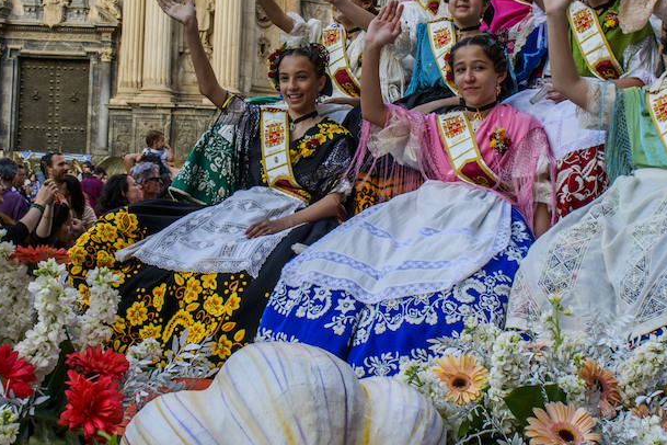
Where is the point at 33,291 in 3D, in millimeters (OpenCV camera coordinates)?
(-675, 152, 2235)

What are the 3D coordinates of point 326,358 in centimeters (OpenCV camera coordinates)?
(-1, 28, 208)

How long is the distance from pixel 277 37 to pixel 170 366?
22010mm

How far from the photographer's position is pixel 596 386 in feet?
8.24

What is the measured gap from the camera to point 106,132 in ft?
76.5

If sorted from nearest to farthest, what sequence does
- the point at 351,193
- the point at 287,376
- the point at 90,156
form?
the point at 287,376 → the point at 351,193 → the point at 90,156

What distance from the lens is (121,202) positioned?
8.02 meters

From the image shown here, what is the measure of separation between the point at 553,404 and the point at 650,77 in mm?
3315

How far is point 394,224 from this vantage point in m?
4.33

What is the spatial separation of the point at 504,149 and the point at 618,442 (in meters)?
2.16

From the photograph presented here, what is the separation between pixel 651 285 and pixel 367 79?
62.5 inches

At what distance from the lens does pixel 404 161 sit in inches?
181

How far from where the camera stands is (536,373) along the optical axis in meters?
2.47

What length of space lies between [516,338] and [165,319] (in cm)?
250

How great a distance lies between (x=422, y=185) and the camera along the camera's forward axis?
178 inches

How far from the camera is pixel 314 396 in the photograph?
77.5 inches

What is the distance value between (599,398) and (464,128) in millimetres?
2129

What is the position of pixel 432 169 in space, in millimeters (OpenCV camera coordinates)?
(455, -247, 4530)

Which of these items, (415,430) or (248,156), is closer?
(415,430)

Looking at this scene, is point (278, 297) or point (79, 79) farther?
point (79, 79)

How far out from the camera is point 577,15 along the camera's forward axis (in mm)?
5185

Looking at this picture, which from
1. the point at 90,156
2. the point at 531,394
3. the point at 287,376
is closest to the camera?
the point at 287,376
